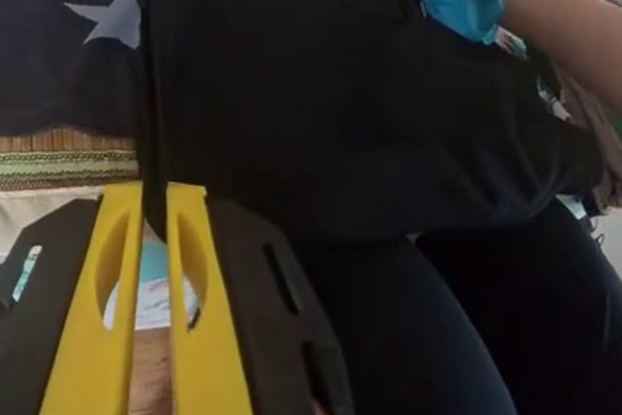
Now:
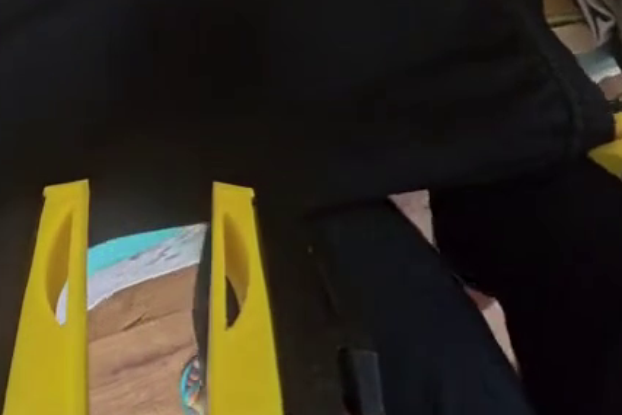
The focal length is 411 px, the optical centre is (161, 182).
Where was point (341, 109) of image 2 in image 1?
[413, 179]
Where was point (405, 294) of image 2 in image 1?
[464, 344]
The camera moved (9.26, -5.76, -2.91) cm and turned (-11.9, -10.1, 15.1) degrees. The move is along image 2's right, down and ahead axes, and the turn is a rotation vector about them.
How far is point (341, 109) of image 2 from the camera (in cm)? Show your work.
In image 1: (413, 179)
Lens distortion: too large to triangulate
Estimated depth ≈ 24.5 cm
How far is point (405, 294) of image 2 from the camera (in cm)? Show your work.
In image 1: (464, 344)
Lens distortion: too large to triangulate
Estimated depth ≈ 19.8 cm
